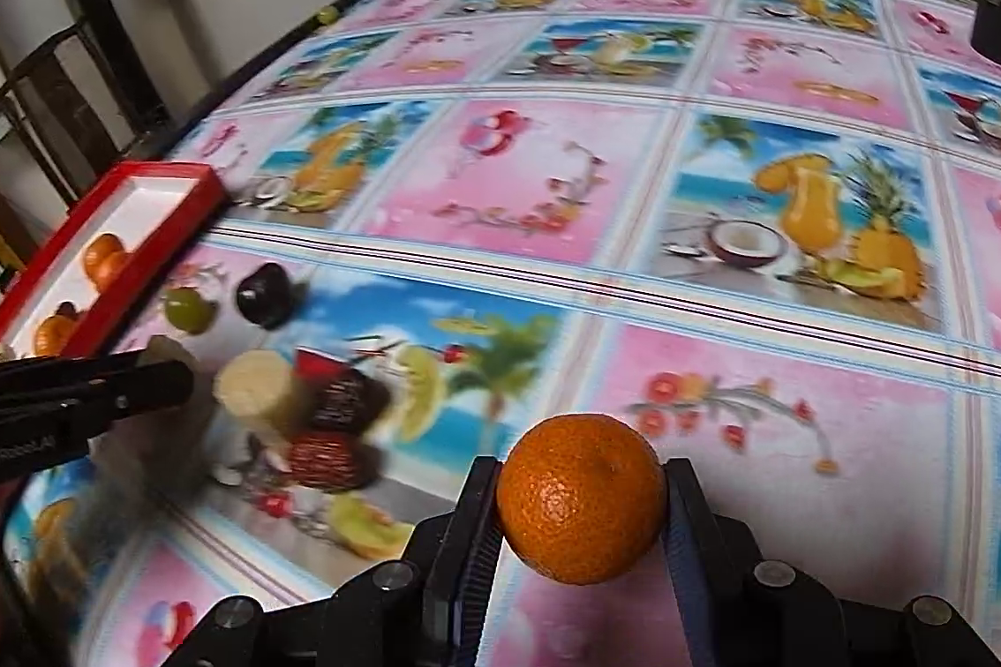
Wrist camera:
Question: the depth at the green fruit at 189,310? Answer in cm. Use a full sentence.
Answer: Relative to the camera, the green fruit at 189,310 sits at a depth of 22.7 cm.

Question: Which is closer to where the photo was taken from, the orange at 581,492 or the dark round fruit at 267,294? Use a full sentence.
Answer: Depth-wise, of the orange at 581,492 and the dark round fruit at 267,294, the nearer is the orange.

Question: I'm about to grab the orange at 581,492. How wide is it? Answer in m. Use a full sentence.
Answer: The true width of the orange at 581,492 is 0.032 m.

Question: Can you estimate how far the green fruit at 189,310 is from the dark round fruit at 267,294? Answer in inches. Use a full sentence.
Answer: As the crow flies, the dark round fruit at 267,294 to the green fruit at 189,310 is 2.4 in.

